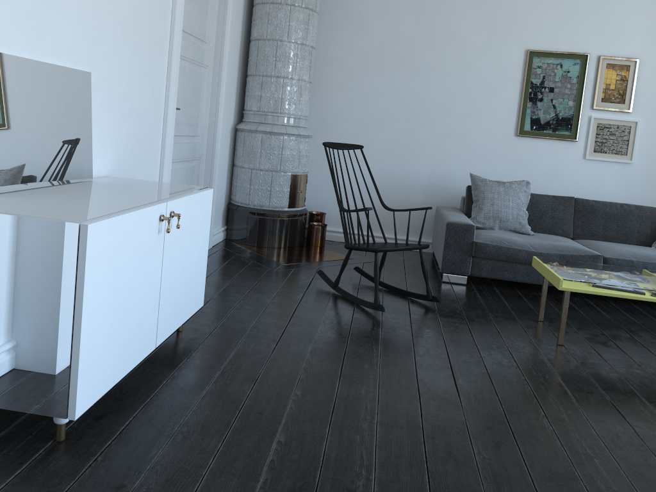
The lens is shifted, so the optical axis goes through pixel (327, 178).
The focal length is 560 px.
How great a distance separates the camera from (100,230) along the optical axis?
1759 mm

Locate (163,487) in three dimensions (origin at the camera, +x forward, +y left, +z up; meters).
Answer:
(1.65, 0.48, -0.90)

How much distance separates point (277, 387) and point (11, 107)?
4.94 feet

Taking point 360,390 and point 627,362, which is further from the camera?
point 627,362

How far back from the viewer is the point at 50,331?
5.63ft

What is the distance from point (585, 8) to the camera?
5.22 meters

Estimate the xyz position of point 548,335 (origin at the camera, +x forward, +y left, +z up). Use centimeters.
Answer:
(338, -132, -94)

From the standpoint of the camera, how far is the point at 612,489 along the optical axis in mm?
1866

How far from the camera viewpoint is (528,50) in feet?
17.3

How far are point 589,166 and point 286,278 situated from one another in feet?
10.3

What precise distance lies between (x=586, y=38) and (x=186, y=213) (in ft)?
14.2

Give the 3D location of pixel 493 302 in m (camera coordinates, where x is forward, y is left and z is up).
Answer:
(3.98, -1.17, -0.87)

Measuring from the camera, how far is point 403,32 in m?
5.42

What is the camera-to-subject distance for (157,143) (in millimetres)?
3500

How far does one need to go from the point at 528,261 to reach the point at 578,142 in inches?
64.6

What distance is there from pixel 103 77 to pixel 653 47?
480cm

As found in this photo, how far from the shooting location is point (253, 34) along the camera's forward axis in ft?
16.6

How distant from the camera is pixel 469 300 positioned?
397cm

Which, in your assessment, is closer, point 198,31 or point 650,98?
point 198,31

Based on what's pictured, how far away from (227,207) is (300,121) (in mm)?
1053

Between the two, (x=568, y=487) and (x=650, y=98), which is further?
(x=650, y=98)

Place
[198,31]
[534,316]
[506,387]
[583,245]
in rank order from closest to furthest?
[506,387]
[534,316]
[198,31]
[583,245]

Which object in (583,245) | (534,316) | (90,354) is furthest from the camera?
(583,245)
